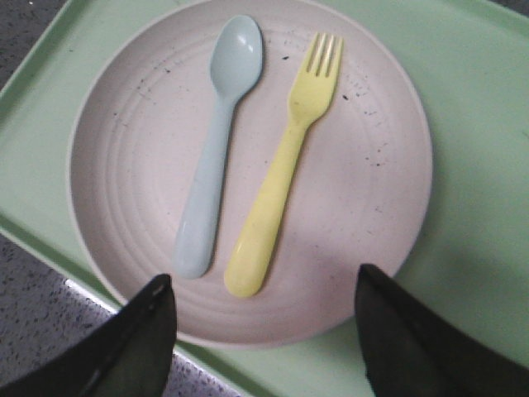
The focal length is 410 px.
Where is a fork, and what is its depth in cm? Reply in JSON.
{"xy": [315, 83], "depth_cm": 24.8}
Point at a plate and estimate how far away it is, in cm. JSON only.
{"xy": [359, 198], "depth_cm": 23.4}
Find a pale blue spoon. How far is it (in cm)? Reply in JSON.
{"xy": [235, 66], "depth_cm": 25.0}
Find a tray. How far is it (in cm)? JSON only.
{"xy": [461, 50], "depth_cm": 25.2}
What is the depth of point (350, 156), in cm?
24.1
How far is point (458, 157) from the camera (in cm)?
23.9
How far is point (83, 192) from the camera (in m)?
0.227
